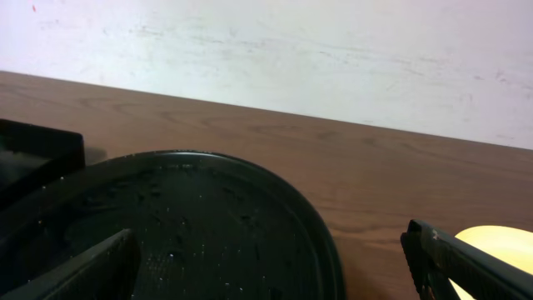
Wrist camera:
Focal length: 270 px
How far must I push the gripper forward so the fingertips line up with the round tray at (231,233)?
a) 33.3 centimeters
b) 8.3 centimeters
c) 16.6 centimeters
c) 16.6 centimeters
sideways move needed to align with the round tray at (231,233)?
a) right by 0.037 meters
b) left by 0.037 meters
b) left by 0.037 meters
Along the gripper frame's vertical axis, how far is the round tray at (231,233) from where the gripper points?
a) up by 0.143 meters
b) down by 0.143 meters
b) down by 0.143 meters
